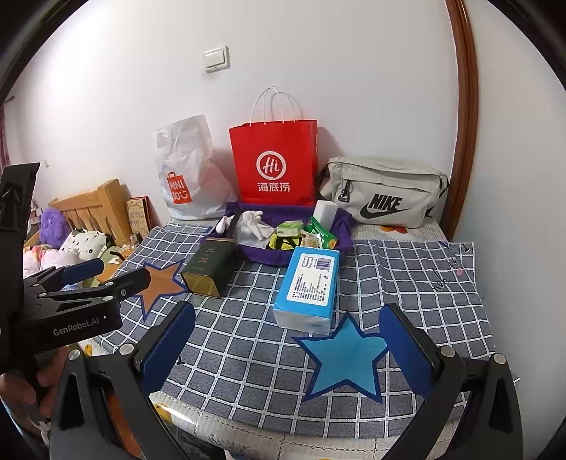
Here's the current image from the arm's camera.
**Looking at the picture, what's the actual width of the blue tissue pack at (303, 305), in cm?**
I'd say 8.9 centimetres.

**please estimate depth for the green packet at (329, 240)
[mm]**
Around 474 millimetres.

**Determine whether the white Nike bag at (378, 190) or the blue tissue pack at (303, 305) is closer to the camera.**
the blue tissue pack

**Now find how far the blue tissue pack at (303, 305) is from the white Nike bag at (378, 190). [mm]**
Close to 383 millimetres.

